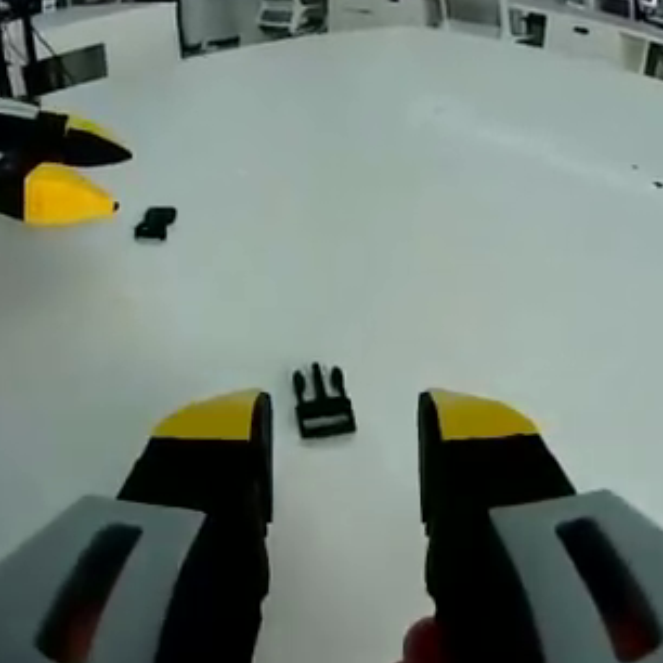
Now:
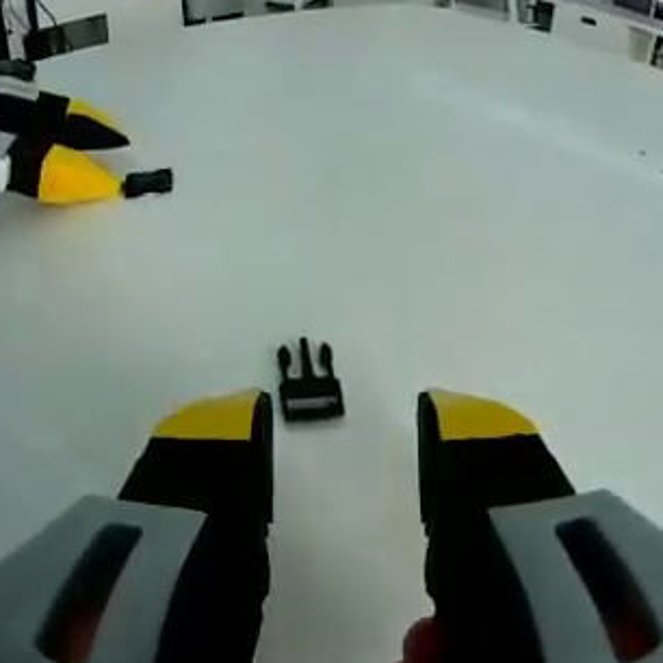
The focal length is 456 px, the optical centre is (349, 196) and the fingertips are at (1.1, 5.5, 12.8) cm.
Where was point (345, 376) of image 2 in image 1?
[354, 396]
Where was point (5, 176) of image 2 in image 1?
out of view
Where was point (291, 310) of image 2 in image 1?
[300, 335]
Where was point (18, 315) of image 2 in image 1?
[27, 339]
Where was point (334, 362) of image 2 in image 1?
[345, 384]
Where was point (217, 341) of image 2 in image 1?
[224, 361]
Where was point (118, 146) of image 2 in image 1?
[117, 161]
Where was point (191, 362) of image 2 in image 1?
[196, 380]
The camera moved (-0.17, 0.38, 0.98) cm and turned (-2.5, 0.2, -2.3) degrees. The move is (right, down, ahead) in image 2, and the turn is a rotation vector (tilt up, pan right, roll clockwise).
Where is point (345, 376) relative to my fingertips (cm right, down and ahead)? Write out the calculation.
Same point in image 1: (354, 396)
Lens distortion: too large to triangulate
Depth by eye: about 14.8 cm
Right of the camera: about -0.1 cm
Down from the camera: about 6.2 cm
From the fingertips = (right, down, depth) - fingertips = (-0.1, 6.2, 14.8) - (1.1, 5.5, 12.8) = (-1.2, 0.7, 2.0) cm
If I closed now, would that point be between the fingertips? no
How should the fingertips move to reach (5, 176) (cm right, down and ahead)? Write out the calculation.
Same point in image 1: out of view, so can't triangulate
Depth by eye: about 18.8 cm
Right of the camera: about -18.0 cm
Down from the camera: about -1.0 cm
From the fingertips = (right, down, depth) - fingertips = (-18.0, -1.0, 18.8) - (1.1, 5.5, 12.8) = (-19.1, -6.5, 6.0) cm
If I closed now, would that point be between the fingertips? no
